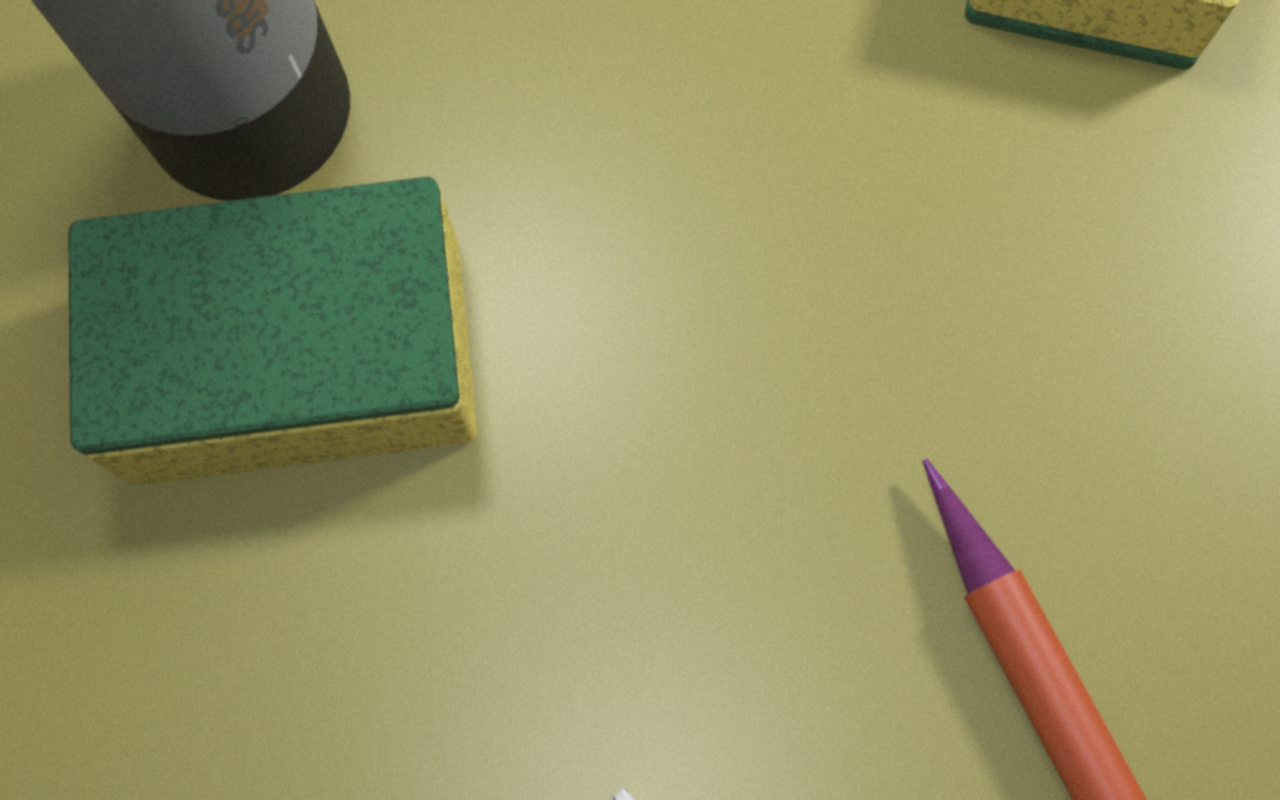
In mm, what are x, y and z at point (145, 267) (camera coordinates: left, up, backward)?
(123, 33, -339)

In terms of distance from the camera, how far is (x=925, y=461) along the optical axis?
0.353 m

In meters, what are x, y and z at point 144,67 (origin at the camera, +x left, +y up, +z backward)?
(0.115, 0.077, -0.317)

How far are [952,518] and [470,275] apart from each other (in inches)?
5.74

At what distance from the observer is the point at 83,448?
327 millimetres

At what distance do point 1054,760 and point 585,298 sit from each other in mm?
170

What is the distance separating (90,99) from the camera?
1.305ft

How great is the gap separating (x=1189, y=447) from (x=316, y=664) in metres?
0.235

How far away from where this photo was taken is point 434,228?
13.43 inches

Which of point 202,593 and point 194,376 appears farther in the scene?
point 202,593

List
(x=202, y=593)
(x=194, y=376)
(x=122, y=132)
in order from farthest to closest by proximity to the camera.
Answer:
(x=122, y=132), (x=202, y=593), (x=194, y=376)

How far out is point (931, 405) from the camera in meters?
0.367

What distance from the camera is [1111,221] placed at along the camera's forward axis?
0.381 m

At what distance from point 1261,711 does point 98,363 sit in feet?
0.985

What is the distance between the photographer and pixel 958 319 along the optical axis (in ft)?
1.226

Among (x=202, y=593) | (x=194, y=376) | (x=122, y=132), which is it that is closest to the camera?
(x=194, y=376)

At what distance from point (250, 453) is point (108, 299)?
2.01 inches

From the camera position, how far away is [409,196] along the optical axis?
344 mm

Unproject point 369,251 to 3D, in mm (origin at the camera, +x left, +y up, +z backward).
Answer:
(67, 37, -340)

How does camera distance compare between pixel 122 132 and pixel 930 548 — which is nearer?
pixel 930 548

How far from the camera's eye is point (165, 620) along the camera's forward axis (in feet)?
1.160

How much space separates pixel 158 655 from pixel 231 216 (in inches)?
4.48

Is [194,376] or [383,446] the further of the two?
[383,446]
